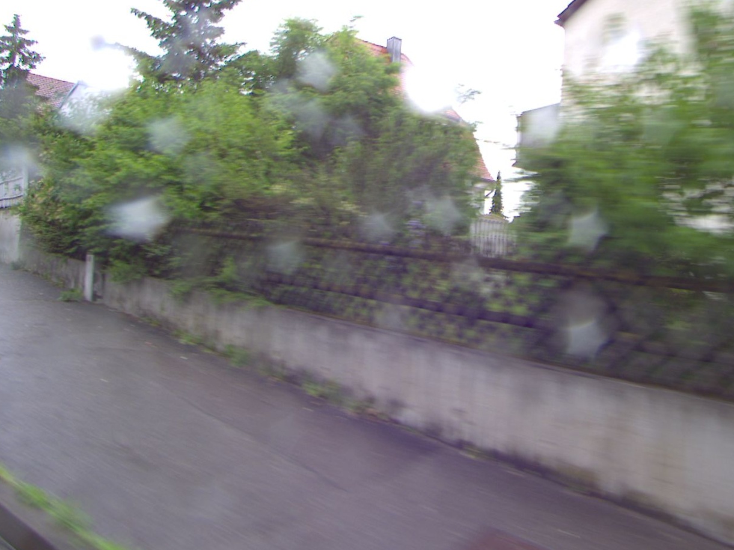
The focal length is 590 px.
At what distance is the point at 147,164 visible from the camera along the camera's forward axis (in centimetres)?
906

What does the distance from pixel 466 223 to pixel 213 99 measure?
15.6ft

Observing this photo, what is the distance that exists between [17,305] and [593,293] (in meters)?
8.30

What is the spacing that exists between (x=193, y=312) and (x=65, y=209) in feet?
12.7

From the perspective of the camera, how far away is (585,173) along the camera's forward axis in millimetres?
3626

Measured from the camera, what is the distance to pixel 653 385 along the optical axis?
384cm

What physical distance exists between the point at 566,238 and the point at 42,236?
10929 millimetres

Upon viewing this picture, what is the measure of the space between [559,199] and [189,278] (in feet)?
16.1

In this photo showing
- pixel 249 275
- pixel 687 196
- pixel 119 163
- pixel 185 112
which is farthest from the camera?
pixel 185 112

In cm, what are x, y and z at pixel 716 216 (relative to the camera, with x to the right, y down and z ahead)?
(278, -45, 450)

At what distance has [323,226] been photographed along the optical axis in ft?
22.7

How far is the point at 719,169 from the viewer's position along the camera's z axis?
3.13m

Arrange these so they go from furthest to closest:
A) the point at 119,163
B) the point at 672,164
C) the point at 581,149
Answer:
the point at 119,163 → the point at 581,149 → the point at 672,164

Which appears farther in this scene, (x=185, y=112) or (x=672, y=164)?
(x=185, y=112)

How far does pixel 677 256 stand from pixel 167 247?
6.42 meters

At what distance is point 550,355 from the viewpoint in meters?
4.04

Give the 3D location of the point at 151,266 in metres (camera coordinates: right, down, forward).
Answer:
(-2.89, -0.11, 8.33)

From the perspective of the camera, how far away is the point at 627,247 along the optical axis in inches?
149

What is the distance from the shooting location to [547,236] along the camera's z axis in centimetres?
499

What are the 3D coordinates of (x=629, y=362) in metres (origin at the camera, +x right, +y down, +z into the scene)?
(1.64, 0.52, 3.57)

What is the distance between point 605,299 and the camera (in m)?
3.88

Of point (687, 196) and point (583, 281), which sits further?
point (687, 196)

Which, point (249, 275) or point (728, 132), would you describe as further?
point (249, 275)
